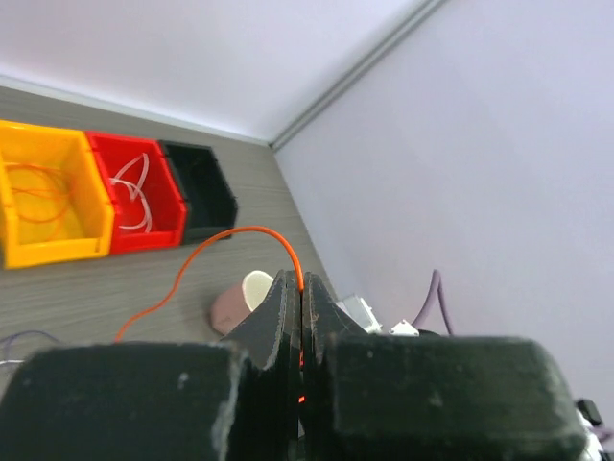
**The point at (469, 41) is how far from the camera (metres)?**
about 0.789 m

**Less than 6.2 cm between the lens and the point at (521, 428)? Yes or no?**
yes

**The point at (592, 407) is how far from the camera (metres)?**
about 0.479 m

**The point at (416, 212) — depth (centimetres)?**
about 86.2 cm

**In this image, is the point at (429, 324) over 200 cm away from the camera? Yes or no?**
no

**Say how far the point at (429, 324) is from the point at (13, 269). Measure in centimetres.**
about 76.2 cm

